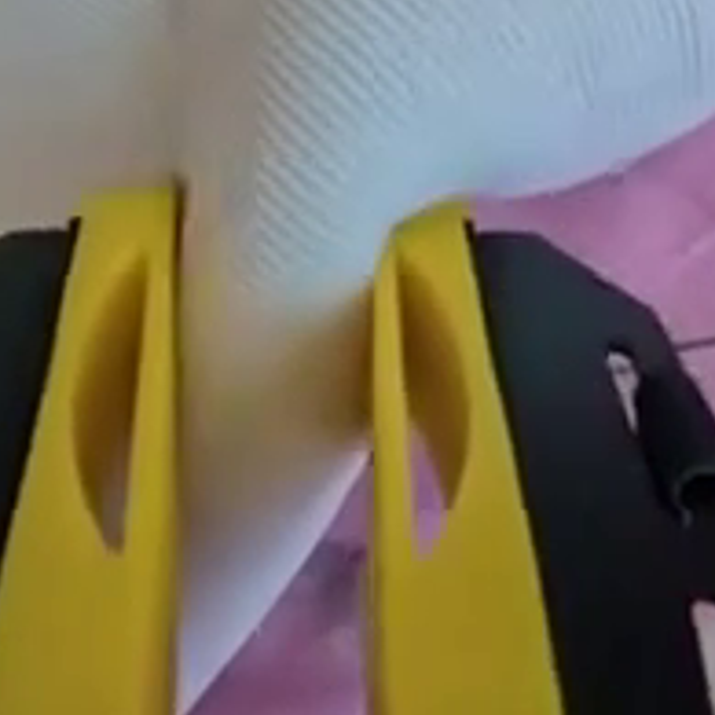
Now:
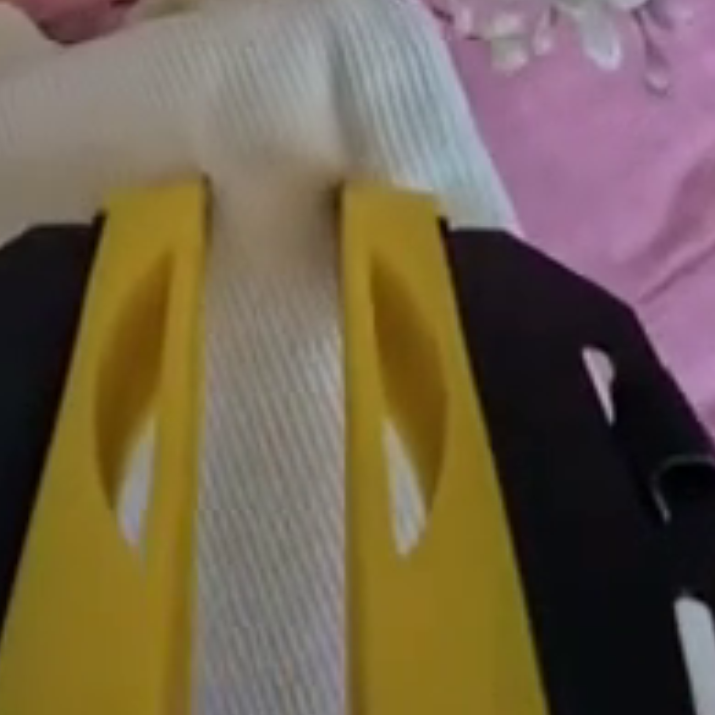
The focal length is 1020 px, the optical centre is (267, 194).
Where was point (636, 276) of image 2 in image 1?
out of view
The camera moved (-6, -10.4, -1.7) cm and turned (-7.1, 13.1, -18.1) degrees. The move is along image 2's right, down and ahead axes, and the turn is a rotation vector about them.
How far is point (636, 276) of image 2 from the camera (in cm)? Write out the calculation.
In image 1: out of view, so can't triangulate
Depth: about 21.2 cm
